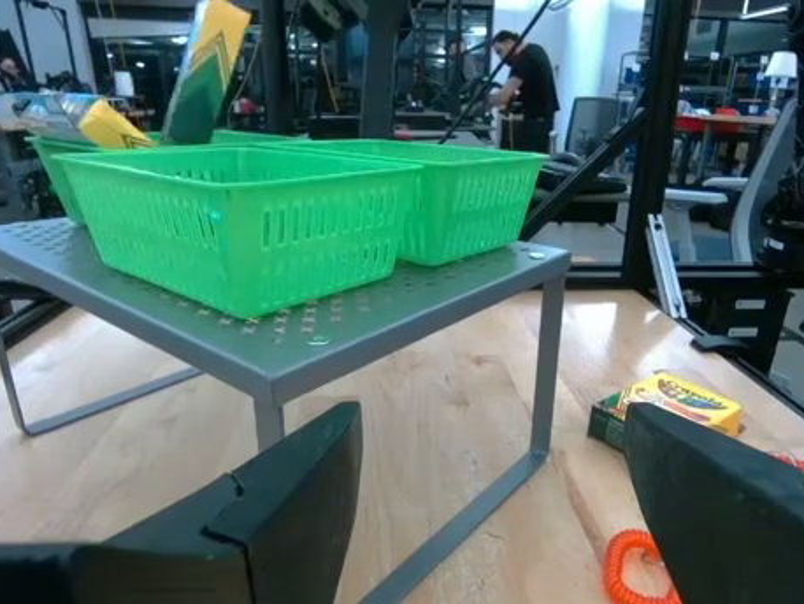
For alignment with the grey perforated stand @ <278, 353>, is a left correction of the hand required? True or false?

True

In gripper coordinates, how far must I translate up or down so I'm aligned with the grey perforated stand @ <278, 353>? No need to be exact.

0.03 m down

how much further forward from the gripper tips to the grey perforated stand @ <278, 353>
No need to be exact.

Roughly 0.10 m

